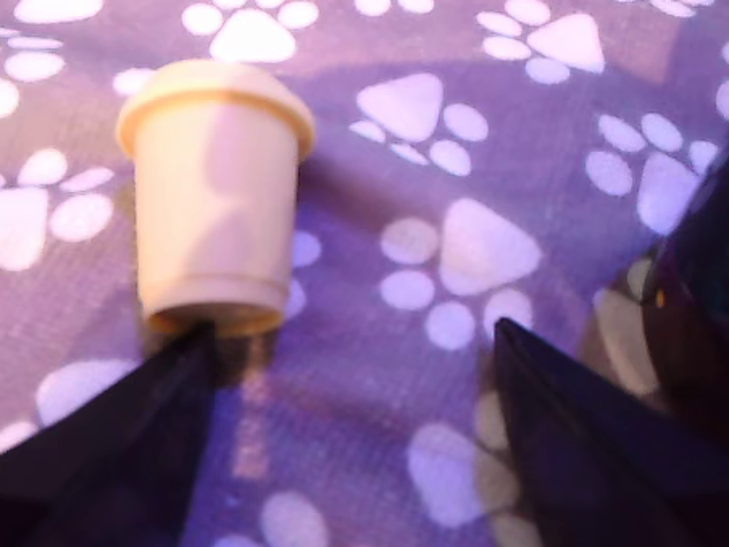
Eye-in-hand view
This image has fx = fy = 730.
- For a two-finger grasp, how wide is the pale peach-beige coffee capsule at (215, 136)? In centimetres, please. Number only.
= 2.7
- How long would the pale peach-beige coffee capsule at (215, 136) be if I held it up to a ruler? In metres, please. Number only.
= 0.045
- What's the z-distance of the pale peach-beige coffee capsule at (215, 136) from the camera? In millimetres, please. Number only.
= 124
